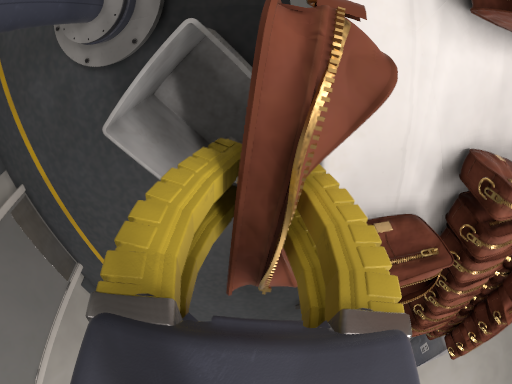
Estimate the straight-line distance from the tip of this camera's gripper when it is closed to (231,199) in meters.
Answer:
0.021

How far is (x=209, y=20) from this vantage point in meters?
0.738

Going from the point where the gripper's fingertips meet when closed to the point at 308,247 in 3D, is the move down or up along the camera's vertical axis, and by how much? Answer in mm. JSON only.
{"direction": "down", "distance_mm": 38}

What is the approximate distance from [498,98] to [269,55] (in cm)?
42.3

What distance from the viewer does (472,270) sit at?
0.288 meters

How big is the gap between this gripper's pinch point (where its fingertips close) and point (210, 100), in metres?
0.894

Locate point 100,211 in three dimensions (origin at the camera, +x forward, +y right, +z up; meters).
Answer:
(1.270, -0.974, -0.122)

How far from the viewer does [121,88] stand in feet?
2.836

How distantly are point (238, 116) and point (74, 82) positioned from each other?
82.0 centimetres

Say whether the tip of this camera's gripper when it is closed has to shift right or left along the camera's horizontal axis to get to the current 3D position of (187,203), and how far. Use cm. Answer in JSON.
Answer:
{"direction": "left", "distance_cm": 2.6}

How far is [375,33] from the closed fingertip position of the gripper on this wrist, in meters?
0.203

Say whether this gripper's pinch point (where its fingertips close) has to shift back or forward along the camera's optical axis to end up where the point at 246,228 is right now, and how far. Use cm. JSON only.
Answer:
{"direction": "back", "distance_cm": 3.2}

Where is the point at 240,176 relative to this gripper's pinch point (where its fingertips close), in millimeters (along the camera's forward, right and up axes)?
(-53, -6, -4)

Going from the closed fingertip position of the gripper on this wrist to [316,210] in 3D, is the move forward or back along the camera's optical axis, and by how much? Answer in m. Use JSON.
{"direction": "back", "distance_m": 0.051}

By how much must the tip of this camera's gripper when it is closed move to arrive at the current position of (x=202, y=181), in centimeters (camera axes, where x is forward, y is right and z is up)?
(-4.7, -2.2, -0.5)

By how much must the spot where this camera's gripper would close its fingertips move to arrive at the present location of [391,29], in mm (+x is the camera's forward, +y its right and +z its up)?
(36, 145, 163)

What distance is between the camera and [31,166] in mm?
1032

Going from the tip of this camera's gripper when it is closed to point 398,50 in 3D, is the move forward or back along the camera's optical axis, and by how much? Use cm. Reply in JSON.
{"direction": "forward", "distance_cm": 5.0}

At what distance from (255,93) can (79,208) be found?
1648mm

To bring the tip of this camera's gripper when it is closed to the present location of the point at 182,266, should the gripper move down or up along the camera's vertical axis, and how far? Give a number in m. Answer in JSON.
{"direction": "down", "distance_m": 0.036}
